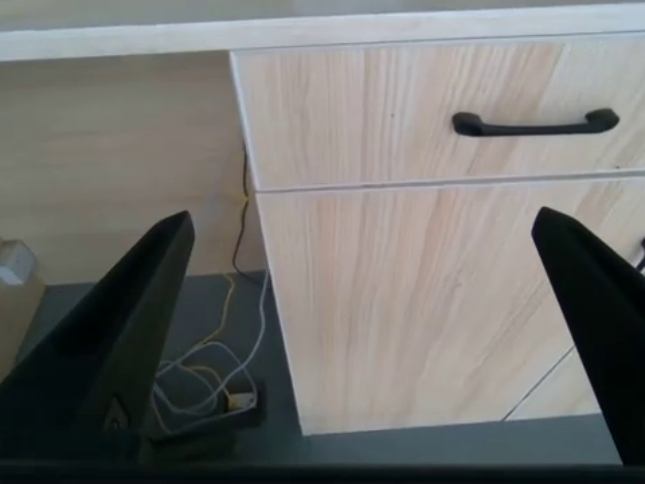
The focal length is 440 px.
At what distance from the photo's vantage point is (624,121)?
1.254 feet

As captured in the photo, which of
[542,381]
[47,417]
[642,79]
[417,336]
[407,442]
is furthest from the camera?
[407,442]

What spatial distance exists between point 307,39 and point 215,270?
105.4 cm

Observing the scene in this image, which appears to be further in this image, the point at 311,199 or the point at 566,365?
the point at 566,365

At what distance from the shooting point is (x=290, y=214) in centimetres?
44.7

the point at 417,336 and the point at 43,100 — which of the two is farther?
the point at 43,100

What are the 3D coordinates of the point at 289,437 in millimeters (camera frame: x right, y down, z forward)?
(-77, 462, 1047)

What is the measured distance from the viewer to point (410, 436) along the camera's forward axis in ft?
3.207

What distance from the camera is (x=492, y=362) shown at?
0.750 metres

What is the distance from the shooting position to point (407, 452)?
95.9cm

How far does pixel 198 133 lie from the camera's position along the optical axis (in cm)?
90.8

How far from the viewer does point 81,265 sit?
4.084ft

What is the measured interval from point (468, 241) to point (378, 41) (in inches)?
11.02

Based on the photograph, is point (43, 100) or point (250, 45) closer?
point (250, 45)

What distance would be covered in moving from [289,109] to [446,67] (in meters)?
0.120

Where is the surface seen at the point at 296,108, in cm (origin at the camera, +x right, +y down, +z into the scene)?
(-2.0, -10.2, 33.9)

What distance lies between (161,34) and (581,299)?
0.287 m

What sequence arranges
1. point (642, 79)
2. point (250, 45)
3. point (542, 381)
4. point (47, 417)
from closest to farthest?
1. point (47, 417)
2. point (250, 45)
3. point (642, 79)
4. point (542, 381)

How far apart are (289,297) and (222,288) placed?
29.28 inches

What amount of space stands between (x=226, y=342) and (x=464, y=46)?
1.017 meters

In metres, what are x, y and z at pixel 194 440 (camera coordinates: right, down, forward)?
(-0.303, 0.470, 1.055)

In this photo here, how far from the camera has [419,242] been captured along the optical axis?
0.501 meters

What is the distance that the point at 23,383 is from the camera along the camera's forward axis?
68 millimetres
